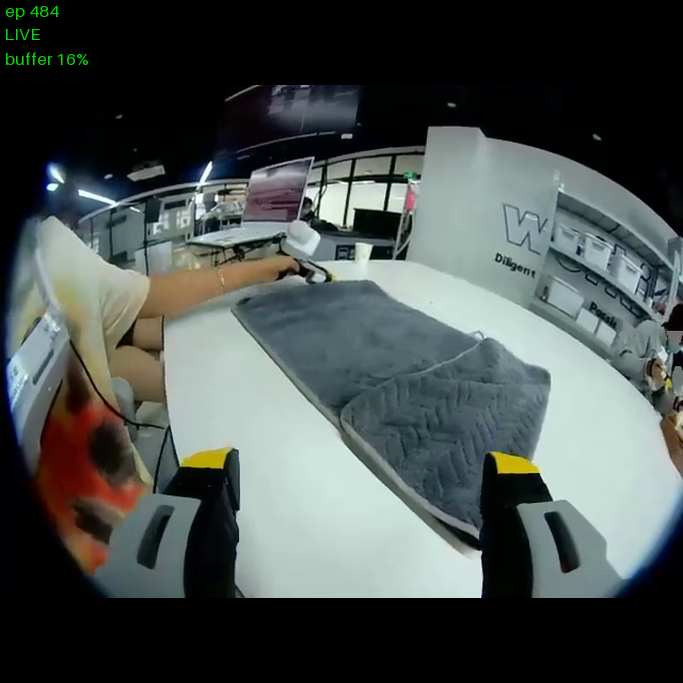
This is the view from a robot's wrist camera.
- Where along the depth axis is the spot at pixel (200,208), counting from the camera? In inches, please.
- about 153.6 inches
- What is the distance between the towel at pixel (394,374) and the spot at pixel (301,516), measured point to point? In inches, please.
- about 7.8 inches
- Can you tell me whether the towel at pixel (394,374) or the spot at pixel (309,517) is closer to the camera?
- the spot at pixel (309,517)
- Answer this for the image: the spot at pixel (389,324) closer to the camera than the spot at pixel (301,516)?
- no
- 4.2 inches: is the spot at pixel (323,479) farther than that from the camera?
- yes
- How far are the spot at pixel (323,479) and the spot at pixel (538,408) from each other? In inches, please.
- about 12.0 inches
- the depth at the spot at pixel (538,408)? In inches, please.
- about 9.4 inches
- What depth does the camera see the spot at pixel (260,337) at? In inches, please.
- about 12.3 inches
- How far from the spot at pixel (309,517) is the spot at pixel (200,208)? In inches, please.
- about 260.1 inches
